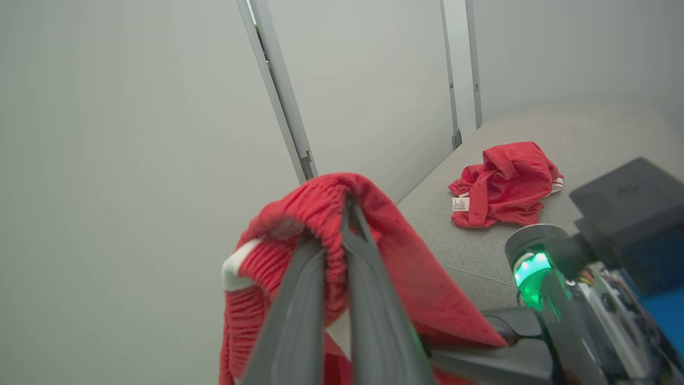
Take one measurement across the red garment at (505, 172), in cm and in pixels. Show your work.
True size ≈ 13.3 cm
Edges: (504, 144), (507, 222)
Size in pixels = √((507 - 504)² + (222 - 144)²) = 78 px
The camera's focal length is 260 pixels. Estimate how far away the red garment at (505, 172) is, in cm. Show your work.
Distance = focal length × true size / size in pixels = 260 × 13.3 / 78 = 44.3 cm
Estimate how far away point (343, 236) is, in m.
0.076
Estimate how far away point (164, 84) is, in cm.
48.3
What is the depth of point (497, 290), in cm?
37.9
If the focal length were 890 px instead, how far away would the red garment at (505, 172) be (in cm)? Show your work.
Distance = focal length × true size / size in pixels = 890 × 13.3 / 78 = 151.8 cm
